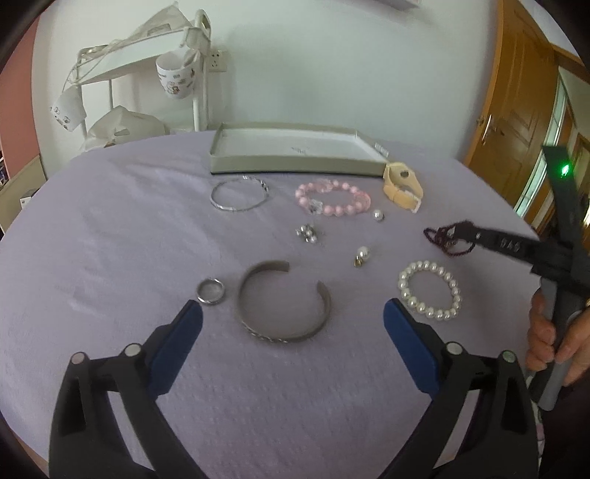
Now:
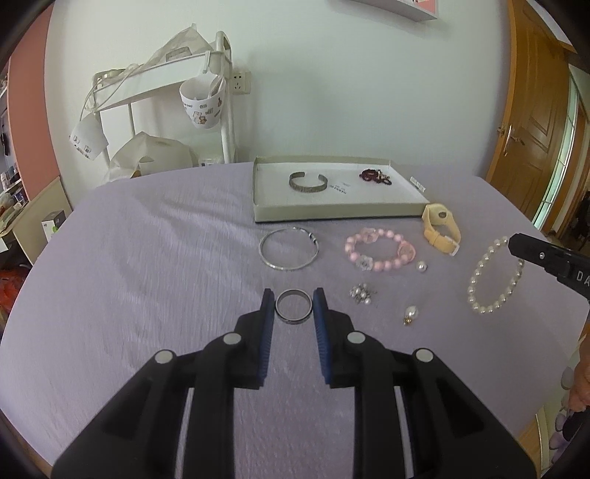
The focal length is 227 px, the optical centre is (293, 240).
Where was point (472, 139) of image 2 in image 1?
[450, 124]
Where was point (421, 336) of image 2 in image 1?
[372, 279]
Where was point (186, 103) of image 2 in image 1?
[161, 74]
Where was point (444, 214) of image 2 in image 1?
[407, 174]
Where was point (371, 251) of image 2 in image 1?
[324, 198]
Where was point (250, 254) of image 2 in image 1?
[202, 198]
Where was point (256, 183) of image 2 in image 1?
[219, 144]
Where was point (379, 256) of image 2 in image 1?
[331, 202]
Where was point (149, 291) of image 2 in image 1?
[105, 234]
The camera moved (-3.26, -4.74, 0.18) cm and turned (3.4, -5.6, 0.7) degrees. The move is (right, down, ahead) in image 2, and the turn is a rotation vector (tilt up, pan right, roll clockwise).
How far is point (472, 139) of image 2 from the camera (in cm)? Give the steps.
In image 1: (450, 124)
Lens distortion: too large to triangulate
Depth ~ 81.6 cm
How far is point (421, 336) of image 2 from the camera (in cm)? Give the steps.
In image 1: (372, 279)
Lens distortion: too large to triangulate
Depth ~ 17.6 cm
